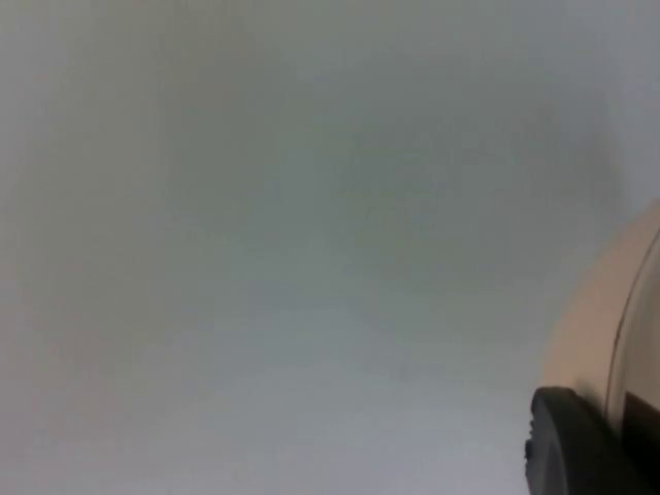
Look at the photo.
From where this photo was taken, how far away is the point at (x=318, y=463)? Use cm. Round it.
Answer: 30 centimetres
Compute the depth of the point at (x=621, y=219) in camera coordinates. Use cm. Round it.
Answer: 31 centimetres
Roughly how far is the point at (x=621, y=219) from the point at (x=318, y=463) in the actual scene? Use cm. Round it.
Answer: 19 centimetres
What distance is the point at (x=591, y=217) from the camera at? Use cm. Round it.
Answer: 31 centimetres
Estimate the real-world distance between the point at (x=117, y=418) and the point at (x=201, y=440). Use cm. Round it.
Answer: 4 centimetres
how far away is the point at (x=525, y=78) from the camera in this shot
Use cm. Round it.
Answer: 31 centimetres
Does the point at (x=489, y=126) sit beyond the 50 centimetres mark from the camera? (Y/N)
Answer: N
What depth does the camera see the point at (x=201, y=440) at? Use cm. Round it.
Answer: 30 centimetres
